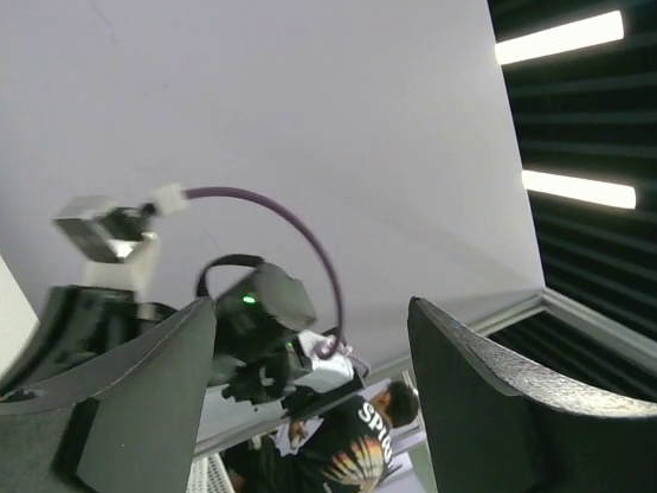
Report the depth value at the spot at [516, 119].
Roughly 2722 mm
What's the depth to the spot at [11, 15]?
Roughly 671 mm
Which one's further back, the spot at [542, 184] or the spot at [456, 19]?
The spot at [542, 184]
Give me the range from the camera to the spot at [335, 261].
Roughly 890 mm
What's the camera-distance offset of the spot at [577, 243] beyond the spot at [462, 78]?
Roughly 1755 mm
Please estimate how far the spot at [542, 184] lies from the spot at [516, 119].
Roughly 431 mm
